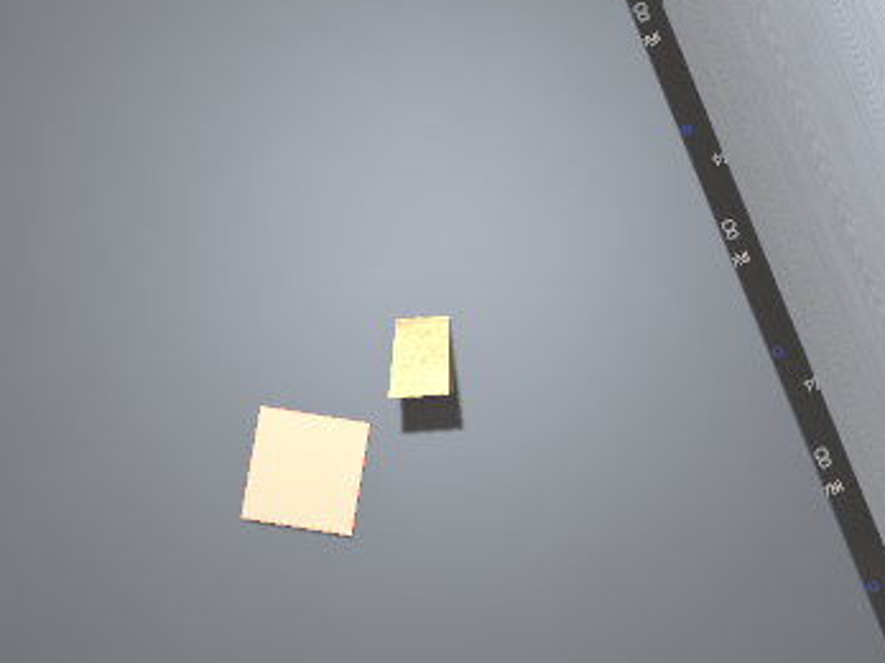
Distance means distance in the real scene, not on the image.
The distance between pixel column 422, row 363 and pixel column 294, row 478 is 14.6 centimeters.
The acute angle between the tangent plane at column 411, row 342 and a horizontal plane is 61°.
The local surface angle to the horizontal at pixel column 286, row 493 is 0°.
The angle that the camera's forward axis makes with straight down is 3°.
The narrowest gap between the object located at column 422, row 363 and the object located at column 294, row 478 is 3.2 centimeters.
